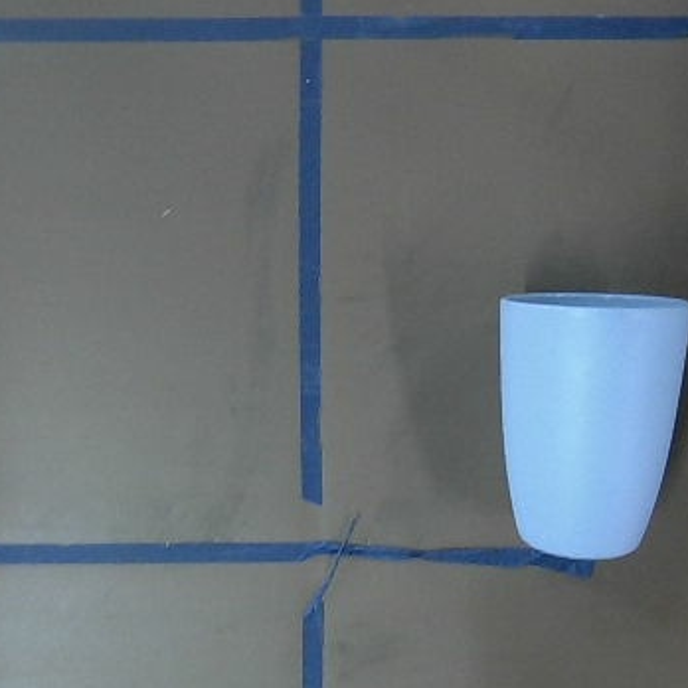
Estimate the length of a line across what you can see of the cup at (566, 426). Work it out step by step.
Real size ≈ 6.9 cm
Edges: (503, 426), (673, 426)
Apparent size = 673 - 503 = 170 px
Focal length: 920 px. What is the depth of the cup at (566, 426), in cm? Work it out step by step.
Distance = focal length × real size / apparent size = 920 × 6.9 / 170 = 37.3 cm
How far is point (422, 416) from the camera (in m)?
0.43
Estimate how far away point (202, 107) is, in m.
0.41
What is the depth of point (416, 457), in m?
0.44
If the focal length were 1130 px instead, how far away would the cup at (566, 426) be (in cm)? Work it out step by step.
Distance = focal length × real size / apparent size = 1130 × 6.9 / 170 = 45.9 cm
